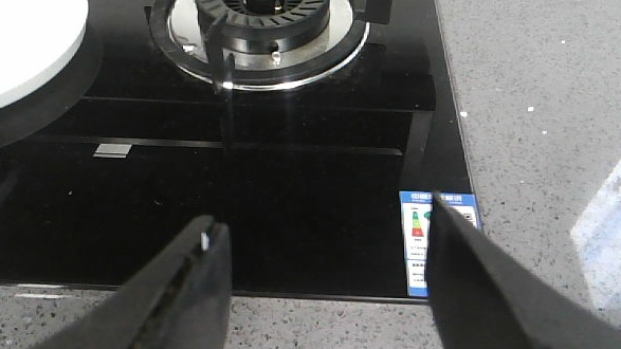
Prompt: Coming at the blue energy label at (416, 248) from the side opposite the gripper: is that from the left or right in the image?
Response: right

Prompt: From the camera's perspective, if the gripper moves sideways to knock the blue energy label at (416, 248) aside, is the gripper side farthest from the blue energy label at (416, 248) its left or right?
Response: left

